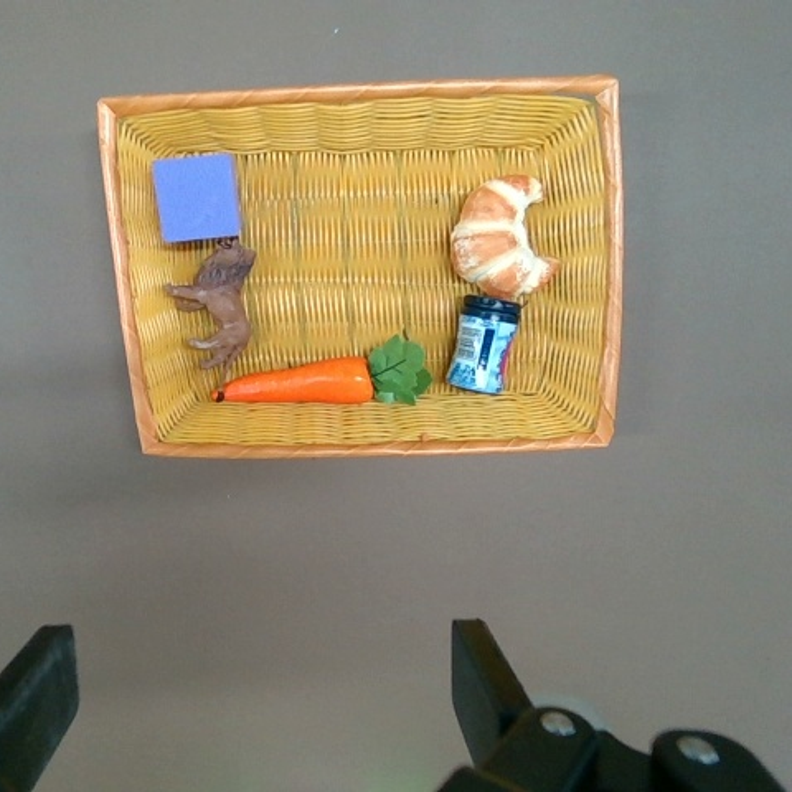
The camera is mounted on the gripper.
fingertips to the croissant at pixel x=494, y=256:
16 inches
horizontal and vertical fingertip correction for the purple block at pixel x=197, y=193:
Left: 3 inches; up: 7 inches
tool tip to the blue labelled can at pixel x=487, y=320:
16 inches
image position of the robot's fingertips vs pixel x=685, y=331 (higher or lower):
Lower
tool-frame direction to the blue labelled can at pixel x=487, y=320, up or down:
Up
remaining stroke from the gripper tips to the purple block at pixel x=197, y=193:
13 inches
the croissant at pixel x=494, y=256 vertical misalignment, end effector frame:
Up: 5 inches
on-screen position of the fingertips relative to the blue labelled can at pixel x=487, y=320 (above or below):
Below
